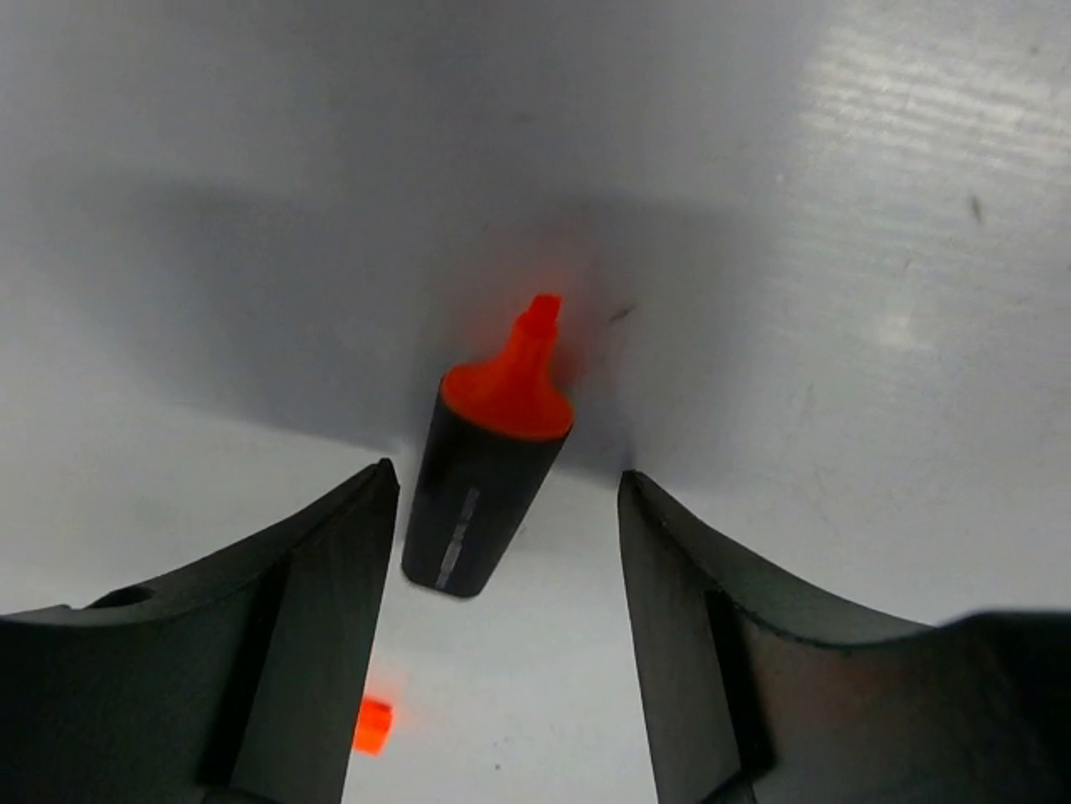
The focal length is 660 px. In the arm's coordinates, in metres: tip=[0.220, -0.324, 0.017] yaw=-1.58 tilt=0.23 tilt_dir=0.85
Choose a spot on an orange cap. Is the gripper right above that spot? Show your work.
Orange cap: at (507, 394)
Where the gripper would land: (507, 484)
Error right in the picture ≈ 0.002 m
Error up in the picture ≈ 0.031 m
Picture right, in the arm's axes = (cos(yaw), sin(yaw)) = (cos(-1.58), sin(-1.58)) = (-0.009, -1.000)
Picture up, in the arm's axes = (-sin(yaw), cos(yaw)) = (1.000, -0.009)
Move = error right · picture right + error up · picture up = 0.002 · (-0.009, -1.000) + 0.031 · (1.000, -0.009) = (0.031, -0.002) m
Goal = tip + move = (0.220, -0.324) + (0.031, -0.002) = (0.251, -0.326) m
Distance to move = √(0.031² + (-0.002)²) = 0.031 m
Lined up (within 0.02 m)? 0.031 ≥ 0.02, so no
